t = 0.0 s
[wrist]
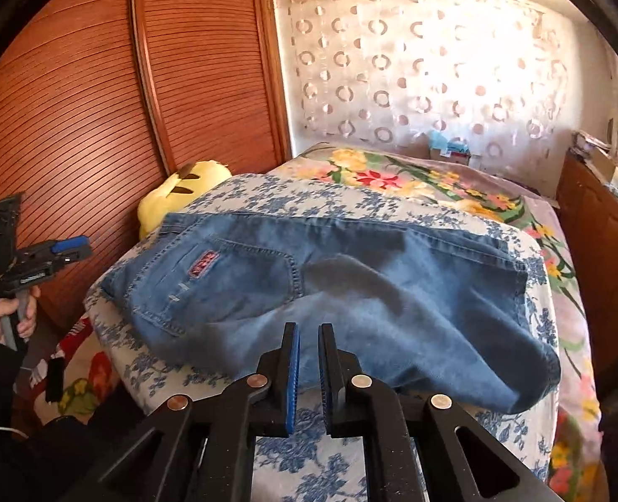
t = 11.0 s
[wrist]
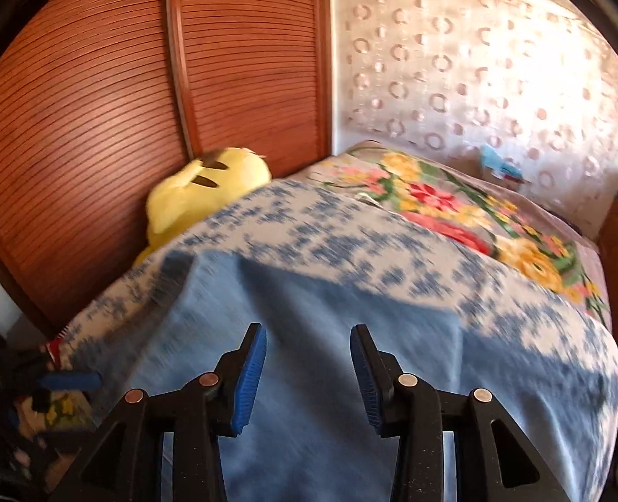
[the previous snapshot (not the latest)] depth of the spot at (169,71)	69.9 centimeters
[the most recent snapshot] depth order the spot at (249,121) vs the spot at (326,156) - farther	the spot at (326,156)
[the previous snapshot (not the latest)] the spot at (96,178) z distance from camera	59.7 centimeters
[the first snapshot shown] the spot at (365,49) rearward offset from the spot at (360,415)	151.6 centimeters
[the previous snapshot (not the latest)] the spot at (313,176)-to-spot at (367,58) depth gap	56.7 centimeters
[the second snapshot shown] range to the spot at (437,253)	30.5 centimeters
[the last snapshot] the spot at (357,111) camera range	198.7 centimeters
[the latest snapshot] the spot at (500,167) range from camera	141.0 centimeters
